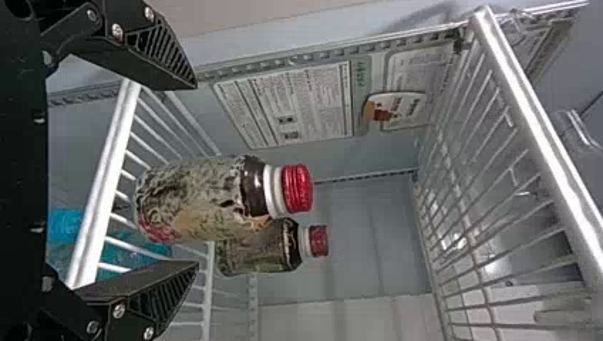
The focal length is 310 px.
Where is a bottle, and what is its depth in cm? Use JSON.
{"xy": [208, 199], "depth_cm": 21.7}
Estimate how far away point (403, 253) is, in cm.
49.1
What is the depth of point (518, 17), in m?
0.26
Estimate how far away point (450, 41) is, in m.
0.28
